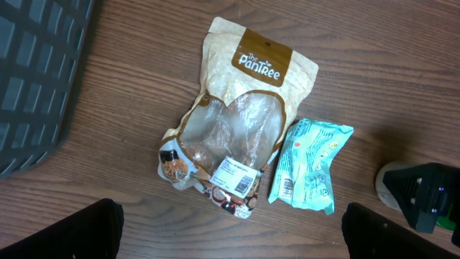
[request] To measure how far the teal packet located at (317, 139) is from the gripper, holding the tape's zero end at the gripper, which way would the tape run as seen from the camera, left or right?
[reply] right
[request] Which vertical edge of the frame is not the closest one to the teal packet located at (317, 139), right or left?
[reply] left
